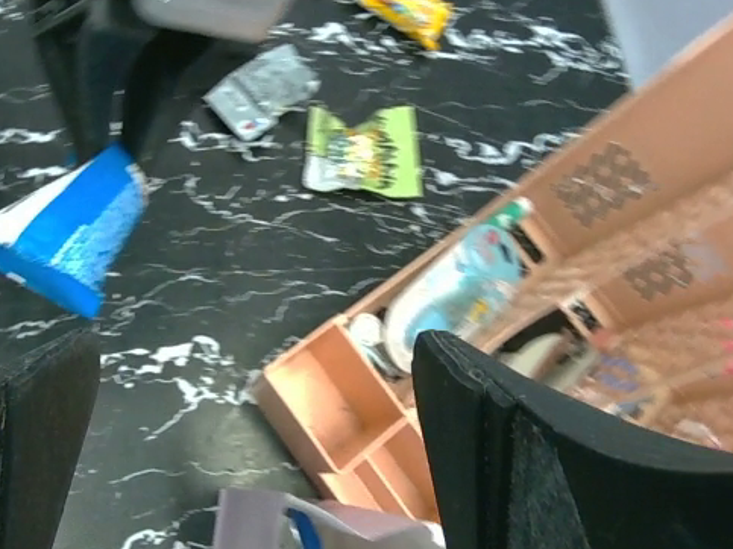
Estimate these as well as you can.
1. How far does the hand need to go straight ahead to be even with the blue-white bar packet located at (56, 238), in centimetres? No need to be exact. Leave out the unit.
7
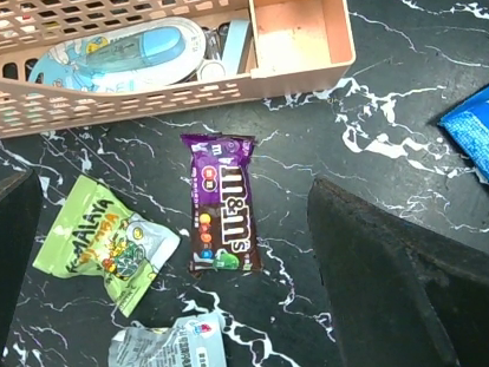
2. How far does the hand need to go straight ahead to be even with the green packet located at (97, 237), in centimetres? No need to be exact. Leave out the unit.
10
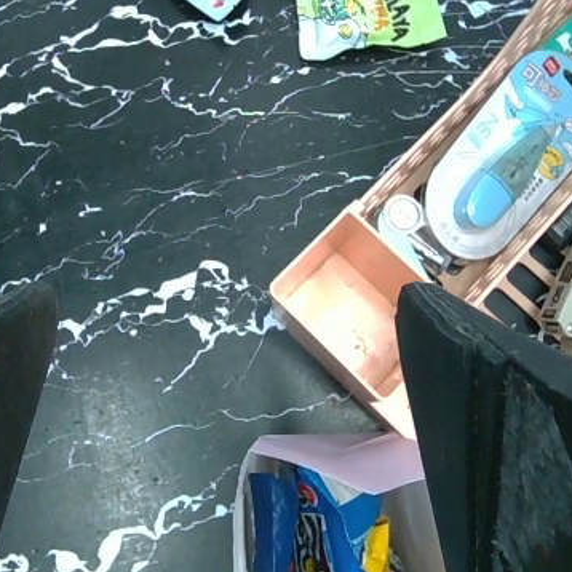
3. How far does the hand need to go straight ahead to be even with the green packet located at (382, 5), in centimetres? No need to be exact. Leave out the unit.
33
